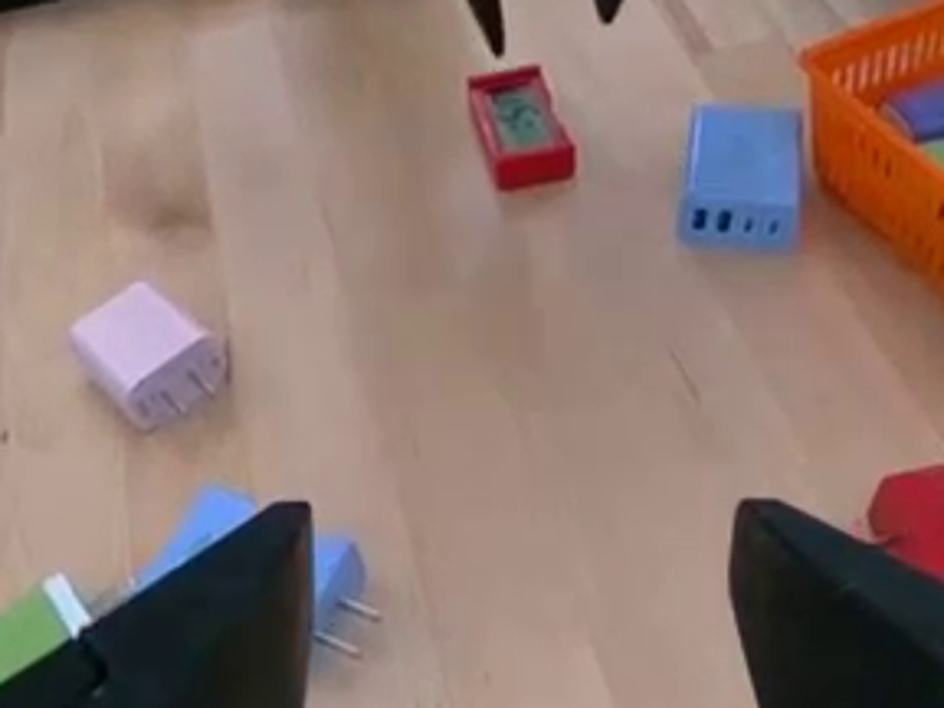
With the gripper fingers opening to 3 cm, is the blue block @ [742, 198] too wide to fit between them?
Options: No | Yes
Yes
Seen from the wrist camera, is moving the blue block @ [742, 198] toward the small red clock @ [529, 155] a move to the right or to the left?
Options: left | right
left
